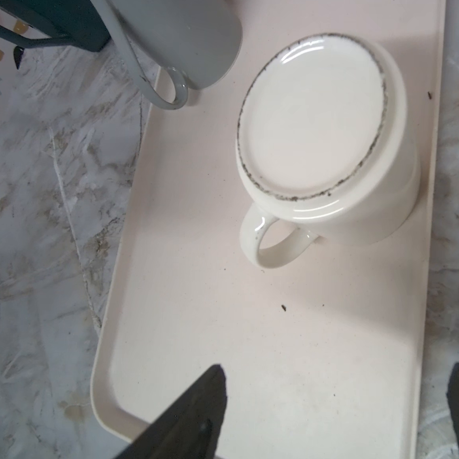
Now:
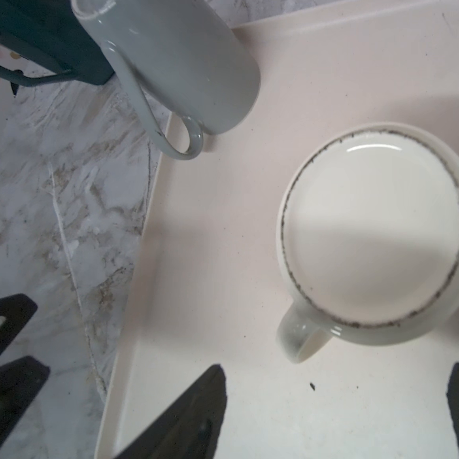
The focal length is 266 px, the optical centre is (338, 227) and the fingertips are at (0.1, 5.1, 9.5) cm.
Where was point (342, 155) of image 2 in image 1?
[290, 61]
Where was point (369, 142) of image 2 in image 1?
[312, 46]
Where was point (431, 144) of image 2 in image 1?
[362, 40]
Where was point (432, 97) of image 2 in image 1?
[397, 37]
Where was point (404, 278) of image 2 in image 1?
[334, 155]
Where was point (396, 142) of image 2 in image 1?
[334, 43]
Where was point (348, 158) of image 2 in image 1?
[294, 63]
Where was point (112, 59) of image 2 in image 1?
[98, 4]
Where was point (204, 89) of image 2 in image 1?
[185, 39]
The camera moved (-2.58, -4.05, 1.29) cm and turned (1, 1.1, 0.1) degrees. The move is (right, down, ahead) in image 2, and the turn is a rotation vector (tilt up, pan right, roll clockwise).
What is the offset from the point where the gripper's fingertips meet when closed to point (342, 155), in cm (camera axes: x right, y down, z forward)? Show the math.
In image 1: (290, 61)
Lens distortion: small
Without the rotation = (290, 61) rotated by (-1, -1.1, -0.1) degrees = (285, 67)
Disparity in y = 67 - 155 = -88 px
Pixels from centre = 67 - 227 = -160 px
Depth = (focal length · move down - pixels from centre · move ahead) / disparity = (266 · (-4.05) - (-160) · 1.29) / (-88) = (-1077.3 - (-206.4)) / (-88) = -870.9 / (-88) = 9.9 cm
Right of the camera ≈ 0.2 cm
Down from the camera ≈ -2.5 cm
From the fingertips = (right, down, depth) - fingertips = (0.2, -2.5, 9.9) - (0.1, 5.1, 9.5) = (0.1, -7.6, 0.4) cm
Would the fingertips close on that exact spot? no
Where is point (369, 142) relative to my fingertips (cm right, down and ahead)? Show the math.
In image 1: (312, 46)
Lens distortion: small, but non-square pixels can throw off triangulation
Depth ≈ 10.5 cm
Right of the camera ≈ 1.3 cm
Down from the camera ≈ -3.1 cm
From the fingertips = (right, down, depth) - fingertips = (1.3, -3.1, 10.5) - (0.1, 5.1, 9.5) = (1.2, -8.2, 1.0) cm
Would the fingertips close on that exact spot? no
